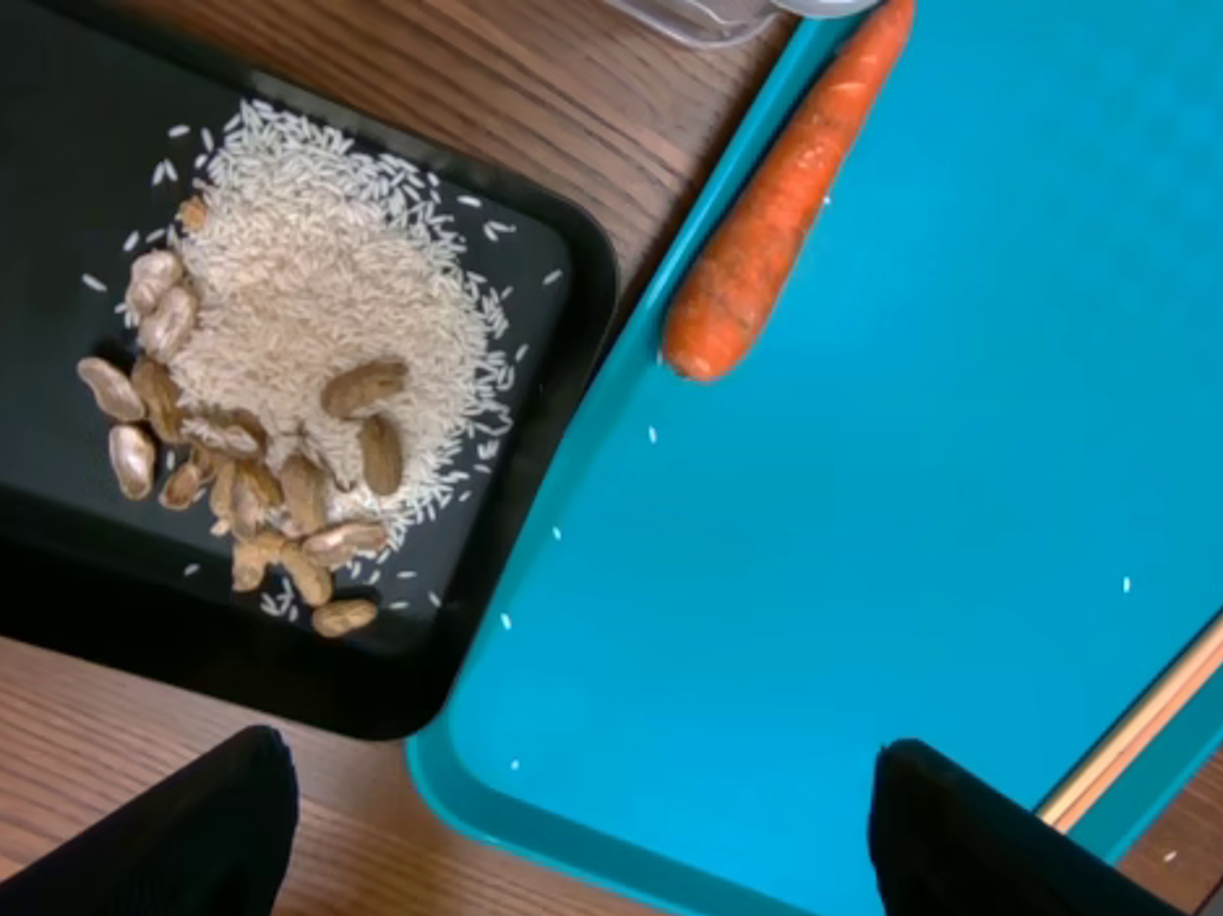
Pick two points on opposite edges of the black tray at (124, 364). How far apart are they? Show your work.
Physical span ~ 18.7 cm
Opposite edges: (44, 644), (214, 52)
Span in the image = sqrt((214 - 44)**2 + (644 - 52)**2) = 616 px
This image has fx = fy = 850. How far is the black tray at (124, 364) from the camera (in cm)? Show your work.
Depth = focal length * physical span / span in the image = 850 * 18.7 / 616 = 25.8 cm
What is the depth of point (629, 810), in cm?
34.9
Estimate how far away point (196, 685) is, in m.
0.271
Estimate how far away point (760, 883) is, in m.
0.368
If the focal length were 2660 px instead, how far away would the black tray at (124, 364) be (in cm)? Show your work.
Depth = focal length * physical span / span in the image = 2660 * 18.7 / 616 = 80.8 cm
